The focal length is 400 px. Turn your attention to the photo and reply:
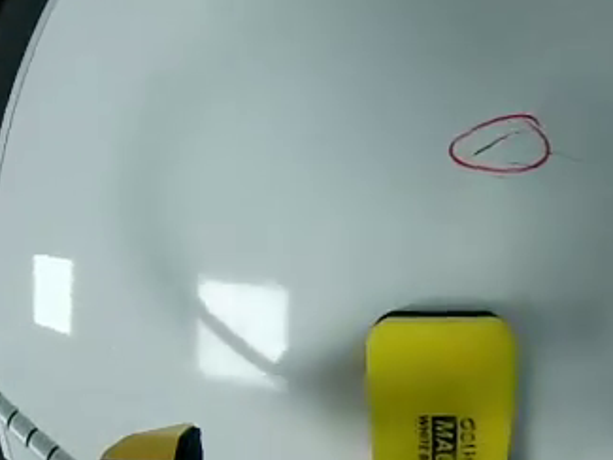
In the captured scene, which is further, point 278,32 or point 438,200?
point 278,32

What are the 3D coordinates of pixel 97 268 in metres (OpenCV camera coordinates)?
(-0.115, 0.017, 0.194)

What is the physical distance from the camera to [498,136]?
140 mm

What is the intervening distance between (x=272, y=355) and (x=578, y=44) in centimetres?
19.1

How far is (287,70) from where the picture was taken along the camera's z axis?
6.67 inches

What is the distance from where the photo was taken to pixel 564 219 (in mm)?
130

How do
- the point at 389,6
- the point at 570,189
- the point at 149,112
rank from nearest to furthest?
1. the point at 570,189
2. the point at 389,6
3. the point at 149,112

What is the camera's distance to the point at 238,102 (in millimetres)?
175

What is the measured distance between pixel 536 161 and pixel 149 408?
212mm

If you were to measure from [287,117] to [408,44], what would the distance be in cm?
6.0

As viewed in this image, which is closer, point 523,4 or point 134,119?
point 523,4

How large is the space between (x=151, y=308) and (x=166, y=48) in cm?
13.3

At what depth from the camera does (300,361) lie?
0.156 metres

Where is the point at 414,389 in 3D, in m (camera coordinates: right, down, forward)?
(0.032, 0.051, 0.116)

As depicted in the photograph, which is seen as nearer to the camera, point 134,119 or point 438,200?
point 438,200

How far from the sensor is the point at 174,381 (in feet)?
0.572

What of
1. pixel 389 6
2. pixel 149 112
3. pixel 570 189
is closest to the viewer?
pixel 570 189

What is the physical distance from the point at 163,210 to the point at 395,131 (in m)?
0.111

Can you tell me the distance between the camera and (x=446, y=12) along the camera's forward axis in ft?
0.496

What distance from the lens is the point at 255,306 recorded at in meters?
0.164

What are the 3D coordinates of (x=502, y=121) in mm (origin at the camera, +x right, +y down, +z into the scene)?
(75, -45, 140)

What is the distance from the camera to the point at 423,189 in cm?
14.7

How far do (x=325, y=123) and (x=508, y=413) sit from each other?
0.130 metres
